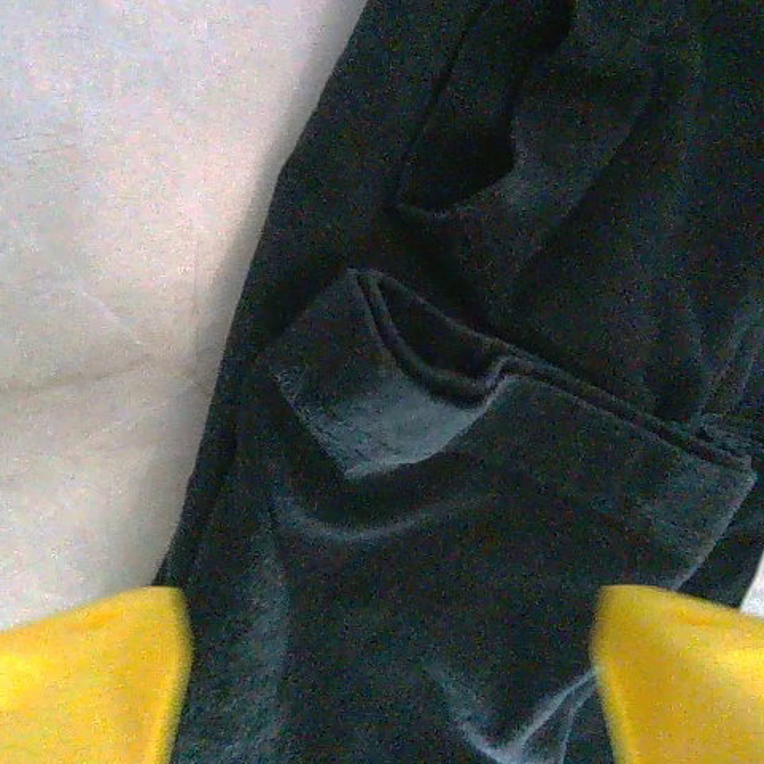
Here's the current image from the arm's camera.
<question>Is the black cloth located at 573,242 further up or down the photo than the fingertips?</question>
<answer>Up.</answer>
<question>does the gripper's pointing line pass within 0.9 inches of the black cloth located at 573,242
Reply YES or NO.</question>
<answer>NO.</answer>
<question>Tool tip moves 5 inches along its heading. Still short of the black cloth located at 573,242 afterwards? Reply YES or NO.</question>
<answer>NO.</answer>
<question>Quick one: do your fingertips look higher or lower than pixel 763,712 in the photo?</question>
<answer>Higher.</answer>
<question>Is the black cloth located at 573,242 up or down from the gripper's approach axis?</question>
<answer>Up.</answer>
